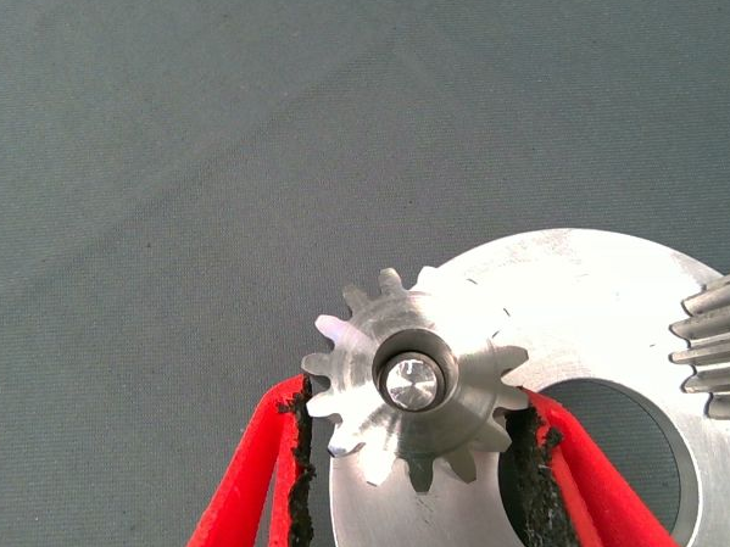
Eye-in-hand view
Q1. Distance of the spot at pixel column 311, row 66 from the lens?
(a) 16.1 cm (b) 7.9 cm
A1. (a)

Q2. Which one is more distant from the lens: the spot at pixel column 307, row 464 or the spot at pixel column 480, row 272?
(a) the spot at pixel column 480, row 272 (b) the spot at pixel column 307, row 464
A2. (a)

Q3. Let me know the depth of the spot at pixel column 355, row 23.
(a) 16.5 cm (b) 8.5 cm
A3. (a)

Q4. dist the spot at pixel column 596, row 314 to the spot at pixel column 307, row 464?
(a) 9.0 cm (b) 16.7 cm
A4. (a)

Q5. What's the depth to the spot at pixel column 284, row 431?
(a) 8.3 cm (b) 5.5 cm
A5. (a)

